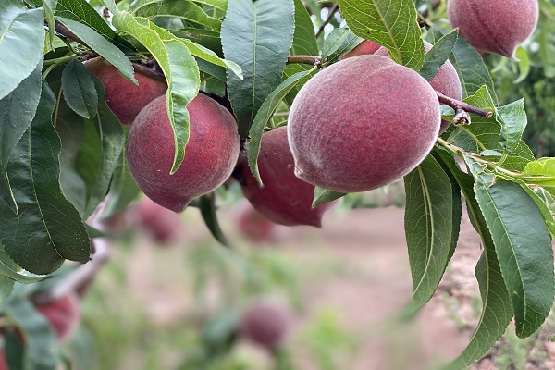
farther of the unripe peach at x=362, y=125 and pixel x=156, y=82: pixel x=156, y=82
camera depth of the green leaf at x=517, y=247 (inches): 17.1
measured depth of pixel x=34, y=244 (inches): 18.2
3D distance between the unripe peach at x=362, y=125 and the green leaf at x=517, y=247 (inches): 3.1
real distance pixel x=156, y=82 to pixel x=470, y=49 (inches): 6.8
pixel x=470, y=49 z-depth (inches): 22.5
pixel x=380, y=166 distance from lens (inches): 16.9
